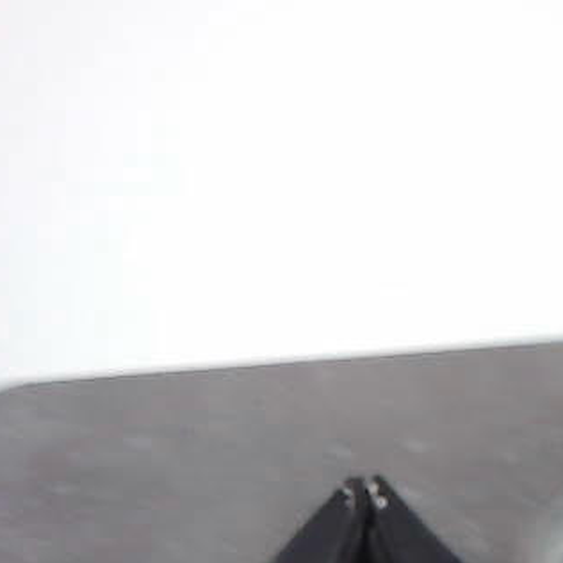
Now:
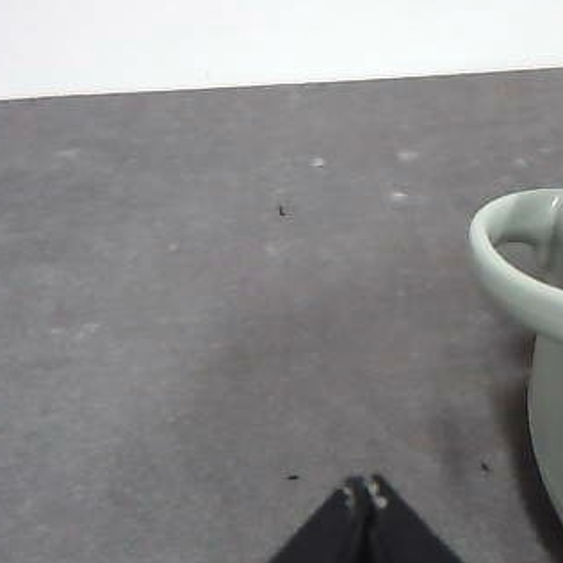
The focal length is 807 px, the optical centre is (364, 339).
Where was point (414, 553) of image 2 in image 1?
on the gripper
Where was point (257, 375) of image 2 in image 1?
out of view
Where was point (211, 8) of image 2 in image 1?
[253, 306]
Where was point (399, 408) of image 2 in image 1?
out of view
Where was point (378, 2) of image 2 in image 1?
[389, 298]
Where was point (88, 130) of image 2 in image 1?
[152, 416]
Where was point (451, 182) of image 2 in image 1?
[448, 479]
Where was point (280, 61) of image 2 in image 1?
[308, 343]
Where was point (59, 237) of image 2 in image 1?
[135, 541]
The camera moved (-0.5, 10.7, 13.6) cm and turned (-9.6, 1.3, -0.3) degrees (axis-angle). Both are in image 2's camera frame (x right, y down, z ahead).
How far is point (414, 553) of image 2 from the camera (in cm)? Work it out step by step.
In image 1: it moves with the camera, so can't triangulate
Depth by eye ≈ 10.1 cm
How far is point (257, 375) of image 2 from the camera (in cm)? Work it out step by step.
In image 1: out of view, so can't triangulate
Depth by eye ≈ 35.7 cm
